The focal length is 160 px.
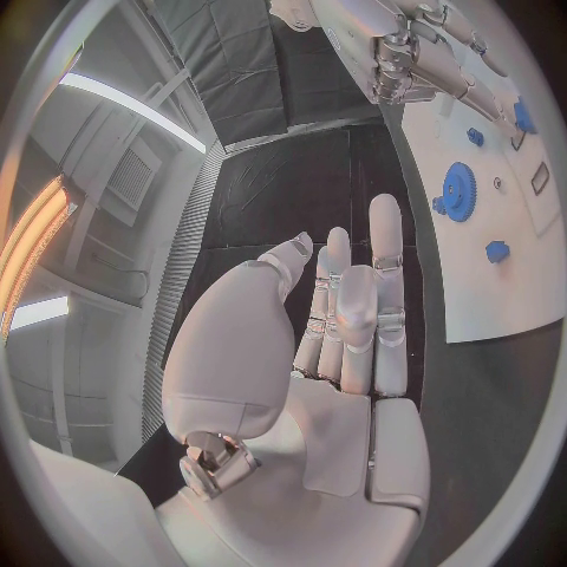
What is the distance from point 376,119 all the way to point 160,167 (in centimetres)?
248.6

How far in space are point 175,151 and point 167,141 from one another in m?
0.190

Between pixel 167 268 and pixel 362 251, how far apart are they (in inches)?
61.91

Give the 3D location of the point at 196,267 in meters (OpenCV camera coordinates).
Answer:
(-0.645, -0.096, 1.046)

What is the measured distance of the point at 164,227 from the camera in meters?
1.443

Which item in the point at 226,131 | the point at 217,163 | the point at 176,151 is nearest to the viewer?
the point at 226,131

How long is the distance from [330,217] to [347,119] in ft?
2.309

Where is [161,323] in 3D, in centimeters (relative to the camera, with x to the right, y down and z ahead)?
(-109.7, 27.4, 113.9)

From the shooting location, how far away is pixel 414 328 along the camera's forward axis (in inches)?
21.19

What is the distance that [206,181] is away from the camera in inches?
50.76

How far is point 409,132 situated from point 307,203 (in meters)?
0.631

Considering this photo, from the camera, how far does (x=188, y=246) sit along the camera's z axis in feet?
3.846

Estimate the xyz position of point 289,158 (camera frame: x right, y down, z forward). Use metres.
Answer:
(0.025, -0.670, 0.946)

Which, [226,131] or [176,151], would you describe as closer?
[226,131]

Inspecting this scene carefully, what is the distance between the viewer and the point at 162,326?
1121 millimetres

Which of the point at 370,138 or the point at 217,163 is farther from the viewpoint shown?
the point at 217,163

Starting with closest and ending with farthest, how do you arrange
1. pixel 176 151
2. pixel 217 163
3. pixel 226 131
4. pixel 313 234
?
pixel 313 234
pixel 226 131
pixel 217 163
pixel 176 151

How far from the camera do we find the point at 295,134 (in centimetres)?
98.7

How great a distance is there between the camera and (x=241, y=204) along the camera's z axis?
1007mm

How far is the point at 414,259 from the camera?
1.935 ft

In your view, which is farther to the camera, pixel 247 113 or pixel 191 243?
pixel 191 243

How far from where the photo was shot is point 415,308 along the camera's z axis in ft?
1.812

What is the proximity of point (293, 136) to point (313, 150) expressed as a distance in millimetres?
234
